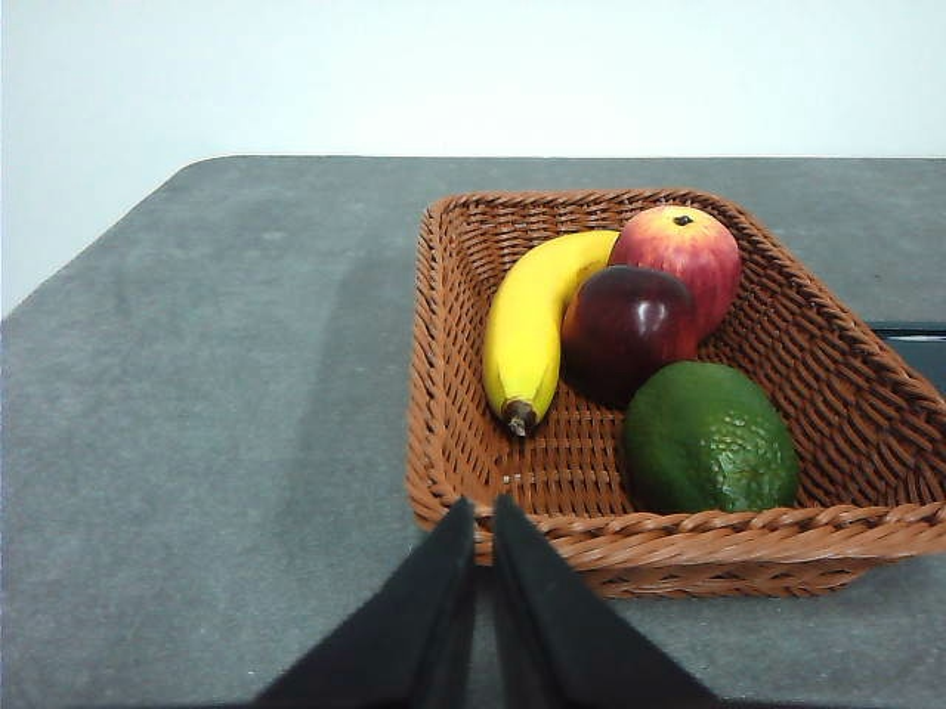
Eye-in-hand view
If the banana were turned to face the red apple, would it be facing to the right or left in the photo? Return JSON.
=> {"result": "right"}
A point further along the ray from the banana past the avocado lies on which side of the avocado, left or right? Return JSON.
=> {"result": "right"}
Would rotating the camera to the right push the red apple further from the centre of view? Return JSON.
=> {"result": "no"}
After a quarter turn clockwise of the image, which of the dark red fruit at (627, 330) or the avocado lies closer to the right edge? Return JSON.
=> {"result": "the dark red fruit"}
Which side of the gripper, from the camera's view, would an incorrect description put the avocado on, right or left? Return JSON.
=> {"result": "left"}
